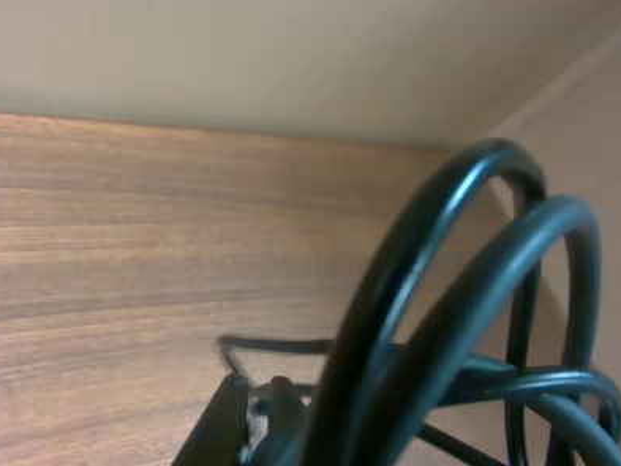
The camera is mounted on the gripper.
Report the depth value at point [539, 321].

It's 80.8 cm away.

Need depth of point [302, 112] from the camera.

Somewhere near 71.6 cm.

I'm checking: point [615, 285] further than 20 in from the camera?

yes

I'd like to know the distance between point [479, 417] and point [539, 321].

Looks like 23.9 cm.

